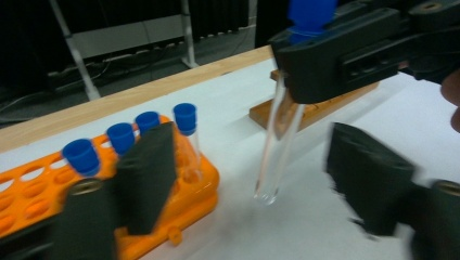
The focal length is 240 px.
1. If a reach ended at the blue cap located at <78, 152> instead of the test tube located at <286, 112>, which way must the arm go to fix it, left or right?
Right
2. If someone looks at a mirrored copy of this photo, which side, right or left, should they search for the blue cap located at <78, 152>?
Right
